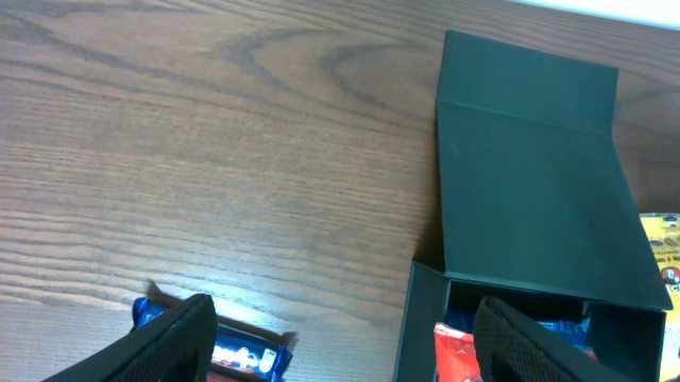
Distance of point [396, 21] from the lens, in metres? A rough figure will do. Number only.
0.35
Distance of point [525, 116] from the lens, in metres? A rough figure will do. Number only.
0.36
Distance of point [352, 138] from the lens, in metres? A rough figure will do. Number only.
0.34
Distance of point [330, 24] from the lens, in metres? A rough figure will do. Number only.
0.34
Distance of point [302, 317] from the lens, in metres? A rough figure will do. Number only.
0.33
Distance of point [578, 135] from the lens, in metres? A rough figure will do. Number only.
0.36
